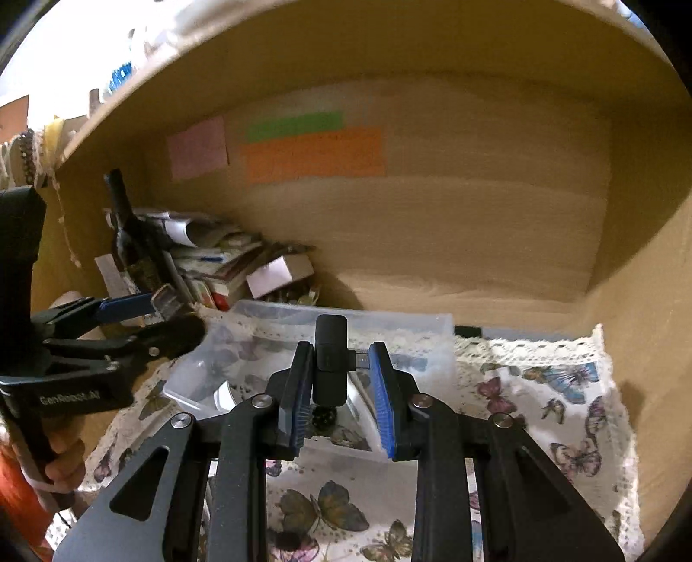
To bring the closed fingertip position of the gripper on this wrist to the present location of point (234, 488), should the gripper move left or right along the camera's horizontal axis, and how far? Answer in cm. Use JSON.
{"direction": "left", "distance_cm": 2.4}

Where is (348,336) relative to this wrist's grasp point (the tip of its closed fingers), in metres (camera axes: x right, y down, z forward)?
(0.010, 0.024, 0.200)

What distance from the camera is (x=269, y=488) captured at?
18.3cm

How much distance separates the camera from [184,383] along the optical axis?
0.219 metres

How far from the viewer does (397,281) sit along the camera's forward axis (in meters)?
0.375

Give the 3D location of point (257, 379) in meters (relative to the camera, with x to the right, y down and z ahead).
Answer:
(-0.100, 0.113, 0.302)

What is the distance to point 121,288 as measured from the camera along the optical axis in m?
0.352

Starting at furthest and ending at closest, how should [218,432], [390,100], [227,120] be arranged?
[227,120] > [390,100] > [218,432]

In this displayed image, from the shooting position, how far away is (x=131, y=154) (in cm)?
35.0

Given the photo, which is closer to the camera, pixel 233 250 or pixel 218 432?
pixel 218 432

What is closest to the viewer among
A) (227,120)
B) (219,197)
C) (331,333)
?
(331,333)

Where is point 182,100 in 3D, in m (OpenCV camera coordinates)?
(-0.177, -0.211, 0.207)

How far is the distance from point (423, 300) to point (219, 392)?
0.962 ft

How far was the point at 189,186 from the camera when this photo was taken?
0.396 m

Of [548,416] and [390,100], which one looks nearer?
[548,416]

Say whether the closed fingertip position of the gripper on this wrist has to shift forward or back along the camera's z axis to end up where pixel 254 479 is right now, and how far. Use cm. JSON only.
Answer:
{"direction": "back", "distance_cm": 8.2}

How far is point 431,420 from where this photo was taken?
67mm

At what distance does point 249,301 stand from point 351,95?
28.4 cm

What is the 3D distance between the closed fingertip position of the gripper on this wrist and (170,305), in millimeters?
130

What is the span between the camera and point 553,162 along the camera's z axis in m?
0.215

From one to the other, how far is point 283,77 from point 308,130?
9.1 centimetres

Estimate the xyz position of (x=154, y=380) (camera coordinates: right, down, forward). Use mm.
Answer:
(-266, 134, 299)

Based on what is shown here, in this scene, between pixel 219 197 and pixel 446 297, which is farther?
pixel 219 197

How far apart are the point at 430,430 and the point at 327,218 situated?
1.073 ft

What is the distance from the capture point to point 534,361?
25.8cm

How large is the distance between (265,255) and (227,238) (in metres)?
0.084

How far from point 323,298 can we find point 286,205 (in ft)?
0.509
